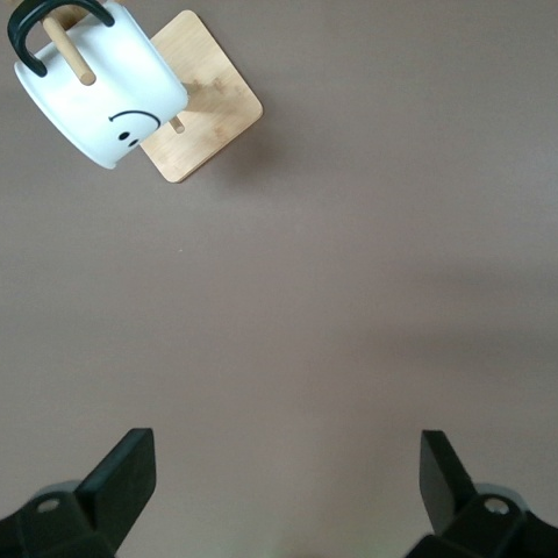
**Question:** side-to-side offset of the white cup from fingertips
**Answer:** The lateral offset of the white cup from the gripper fingertips is 14.1 cm left.

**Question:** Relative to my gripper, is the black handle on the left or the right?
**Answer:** The black handle is positioned to the gripper's left.

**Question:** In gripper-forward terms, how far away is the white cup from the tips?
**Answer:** Counting only the direction the gripper points, the white cup is ahead of the jaw tips by 17.4 cm.

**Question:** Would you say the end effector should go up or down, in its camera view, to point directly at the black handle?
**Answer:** For pointing at the black handle, the required shift in the wrist image is up.

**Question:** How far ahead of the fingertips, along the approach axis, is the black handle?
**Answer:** The forward offset of the black handle from the gripper's fingertips along the approach axis is 13.5 cm.

